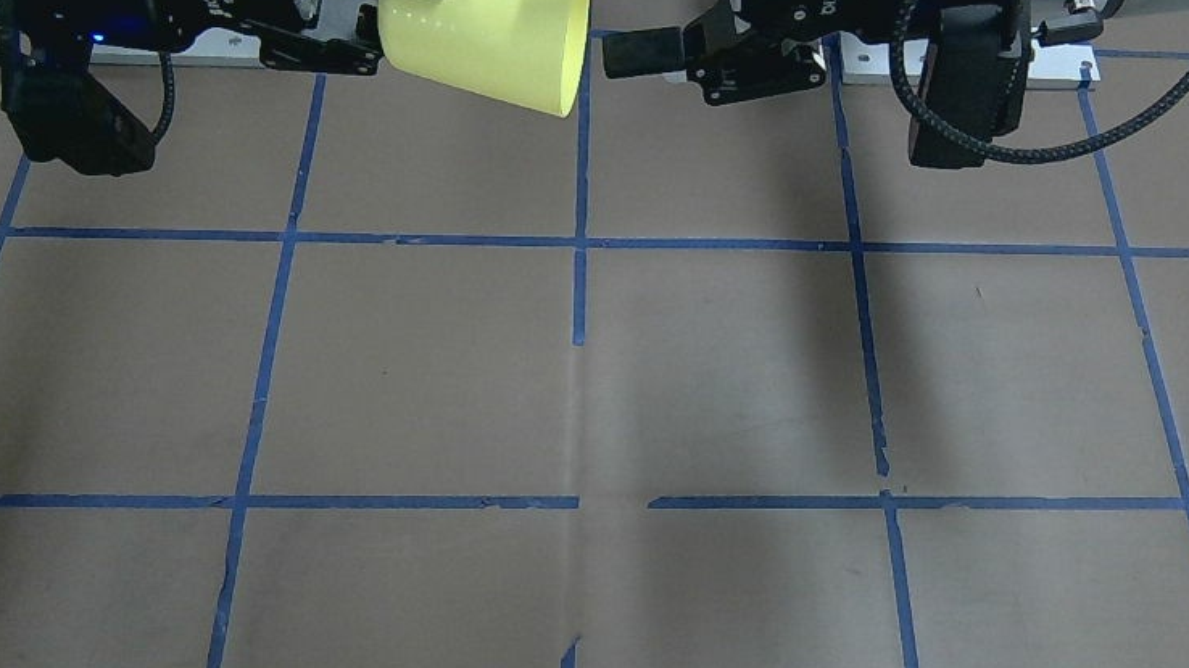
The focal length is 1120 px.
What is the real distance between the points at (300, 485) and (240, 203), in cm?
27.9
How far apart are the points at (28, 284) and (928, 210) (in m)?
0.768
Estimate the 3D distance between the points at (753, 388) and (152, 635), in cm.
47.8
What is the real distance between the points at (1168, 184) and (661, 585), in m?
0.603
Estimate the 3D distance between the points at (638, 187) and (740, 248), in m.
0.108
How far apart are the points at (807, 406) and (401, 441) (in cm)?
32.1
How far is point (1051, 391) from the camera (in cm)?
91.7
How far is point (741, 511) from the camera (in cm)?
85.5
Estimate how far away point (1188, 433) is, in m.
0.904
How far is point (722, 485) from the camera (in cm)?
86.5
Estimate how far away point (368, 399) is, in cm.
89.0
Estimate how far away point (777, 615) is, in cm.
81.3
